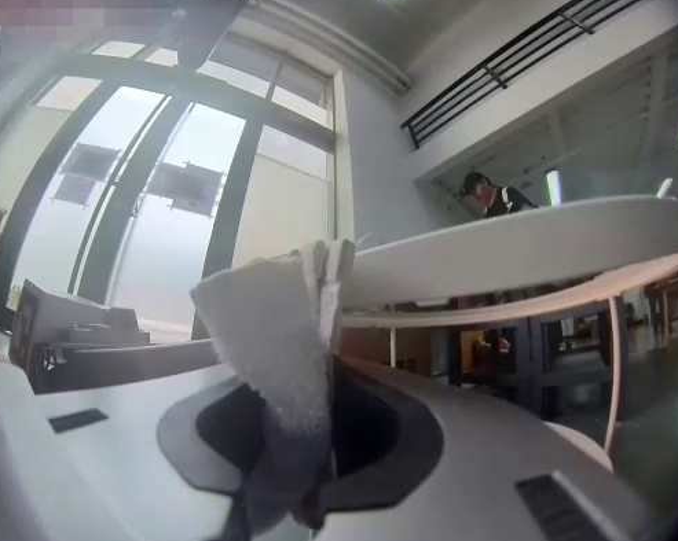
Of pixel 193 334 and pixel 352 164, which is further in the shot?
pixel 352 164

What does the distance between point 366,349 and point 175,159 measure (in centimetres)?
182.9

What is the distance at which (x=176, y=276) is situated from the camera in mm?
1106

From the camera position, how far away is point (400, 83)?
3.17m

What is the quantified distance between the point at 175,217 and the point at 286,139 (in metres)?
1.49

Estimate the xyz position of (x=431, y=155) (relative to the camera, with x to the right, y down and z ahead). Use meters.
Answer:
(1.274, -1.497, 2.494)

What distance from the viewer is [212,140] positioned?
4.609 ft

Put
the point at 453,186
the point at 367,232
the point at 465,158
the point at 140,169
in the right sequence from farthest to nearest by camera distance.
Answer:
the point at 453,186
the point at 465,158
the point at 367,232
the point at 140,169

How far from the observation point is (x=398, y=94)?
3.40 metres

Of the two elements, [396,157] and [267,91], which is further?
[396,157]

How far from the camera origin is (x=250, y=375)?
7.1cm

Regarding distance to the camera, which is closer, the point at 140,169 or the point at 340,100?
the point at 140,169

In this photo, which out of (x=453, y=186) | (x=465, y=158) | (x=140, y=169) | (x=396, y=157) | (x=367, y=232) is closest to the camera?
(x=140, y=169)

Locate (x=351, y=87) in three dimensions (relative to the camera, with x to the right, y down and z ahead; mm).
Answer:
(300, -2830, 2578)

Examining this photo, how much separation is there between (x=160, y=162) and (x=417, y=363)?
6.769 ft

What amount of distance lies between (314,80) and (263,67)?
39.56 inches

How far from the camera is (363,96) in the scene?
8.898 feet

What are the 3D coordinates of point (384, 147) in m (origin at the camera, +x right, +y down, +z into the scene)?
(0.650, -1.623, 2.524)

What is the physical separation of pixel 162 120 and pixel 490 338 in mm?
4370

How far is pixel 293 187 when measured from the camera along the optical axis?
187.7 centimetres

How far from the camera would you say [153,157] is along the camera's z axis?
3.465 ft

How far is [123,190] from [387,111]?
12.703ft

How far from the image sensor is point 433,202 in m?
2.97
